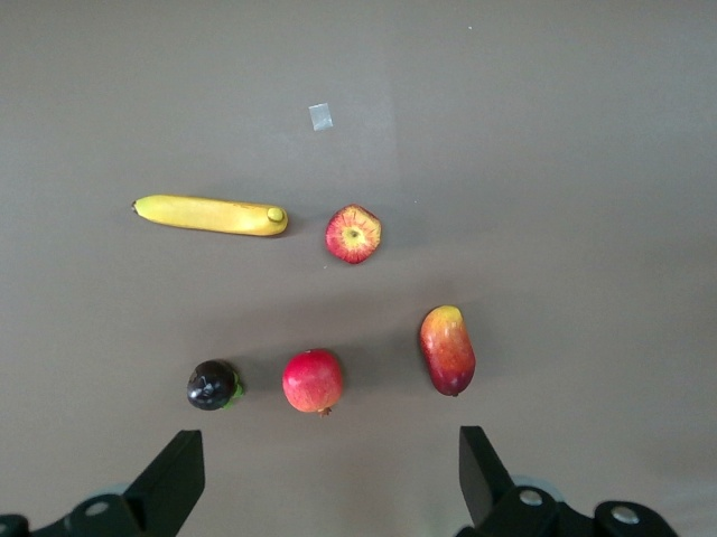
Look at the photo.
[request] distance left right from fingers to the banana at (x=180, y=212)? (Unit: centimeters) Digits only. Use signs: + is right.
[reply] -20.5
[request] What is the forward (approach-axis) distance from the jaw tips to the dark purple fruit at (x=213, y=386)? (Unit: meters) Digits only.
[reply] 0.370
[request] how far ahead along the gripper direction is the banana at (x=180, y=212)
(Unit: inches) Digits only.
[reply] 14.1
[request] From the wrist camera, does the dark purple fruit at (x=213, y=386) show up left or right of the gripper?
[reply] left
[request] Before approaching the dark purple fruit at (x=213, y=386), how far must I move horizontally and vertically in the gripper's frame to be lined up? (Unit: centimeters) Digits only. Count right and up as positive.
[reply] [-17.7, -11.3]
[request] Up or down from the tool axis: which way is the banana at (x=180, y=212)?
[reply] up
